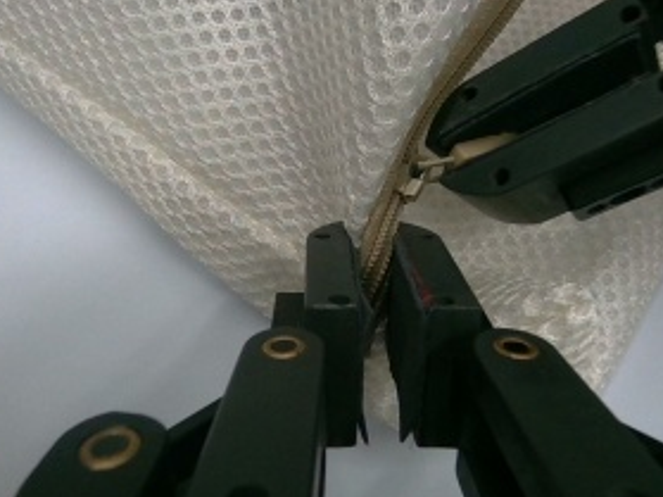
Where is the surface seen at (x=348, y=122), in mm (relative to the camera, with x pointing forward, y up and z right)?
(93, 23, 3)

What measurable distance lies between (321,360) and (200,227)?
0.169 feet

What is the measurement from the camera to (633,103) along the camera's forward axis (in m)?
0.086

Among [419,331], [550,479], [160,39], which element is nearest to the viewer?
[550,479]

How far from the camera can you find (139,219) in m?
0.134

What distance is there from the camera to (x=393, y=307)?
9.2 cm

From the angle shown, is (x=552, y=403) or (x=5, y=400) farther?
(x=5, y=400)

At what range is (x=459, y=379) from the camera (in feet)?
0.243

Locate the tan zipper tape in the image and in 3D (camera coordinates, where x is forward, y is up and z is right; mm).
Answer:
(398, 200), at (96, 9, 12)

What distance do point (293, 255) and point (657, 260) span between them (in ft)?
0.349

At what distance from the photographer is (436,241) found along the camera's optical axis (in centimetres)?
9.3

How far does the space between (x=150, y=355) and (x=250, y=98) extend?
6.5cm

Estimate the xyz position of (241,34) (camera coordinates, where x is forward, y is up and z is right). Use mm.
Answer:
(104, 44, -19)

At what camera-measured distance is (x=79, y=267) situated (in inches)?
5.04

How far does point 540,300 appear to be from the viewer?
101 millimetres

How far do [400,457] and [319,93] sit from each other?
81 millimetres

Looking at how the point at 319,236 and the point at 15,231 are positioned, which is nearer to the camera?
the point at 319,236

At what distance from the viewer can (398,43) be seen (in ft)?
0.271
